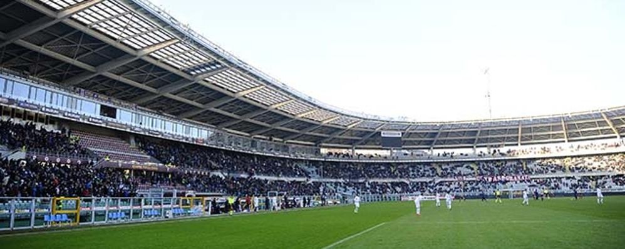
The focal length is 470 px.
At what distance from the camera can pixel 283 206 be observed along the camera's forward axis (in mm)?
46969

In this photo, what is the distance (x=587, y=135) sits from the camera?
78.8 meters

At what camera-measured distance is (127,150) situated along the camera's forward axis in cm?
4681

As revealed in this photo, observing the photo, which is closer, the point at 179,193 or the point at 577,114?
the point at 179,193

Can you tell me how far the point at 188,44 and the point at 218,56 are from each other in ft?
13.1

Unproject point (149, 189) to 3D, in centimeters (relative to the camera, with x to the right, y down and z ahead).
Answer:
(-1442, 573, 4178)

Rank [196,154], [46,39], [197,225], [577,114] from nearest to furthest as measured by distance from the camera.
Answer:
[197,225] → [46,39] → [196,154] → [577,114]

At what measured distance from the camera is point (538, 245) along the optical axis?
459 inches

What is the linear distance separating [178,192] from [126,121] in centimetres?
974

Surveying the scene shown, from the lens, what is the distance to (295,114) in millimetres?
65062

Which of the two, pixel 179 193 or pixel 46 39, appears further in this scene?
pixel 179 193

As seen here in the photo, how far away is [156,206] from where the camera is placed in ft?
94.3

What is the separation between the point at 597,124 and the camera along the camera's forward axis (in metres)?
75.3

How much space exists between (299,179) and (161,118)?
2859 cm

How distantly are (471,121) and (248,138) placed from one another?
37203 millimetres

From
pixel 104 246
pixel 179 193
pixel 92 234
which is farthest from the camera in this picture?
pixel 179 193

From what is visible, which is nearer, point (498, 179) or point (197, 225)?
point (197, 225)

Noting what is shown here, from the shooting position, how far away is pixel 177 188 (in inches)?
1804

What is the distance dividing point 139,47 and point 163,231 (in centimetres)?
2252

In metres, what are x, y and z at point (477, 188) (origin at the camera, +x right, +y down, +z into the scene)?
(27.34, 10.58, 78.00)

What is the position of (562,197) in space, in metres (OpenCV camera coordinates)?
(34.49, 10.04, 65.06)

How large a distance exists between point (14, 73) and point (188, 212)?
18.3 meters

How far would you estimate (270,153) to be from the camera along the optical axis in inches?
2815
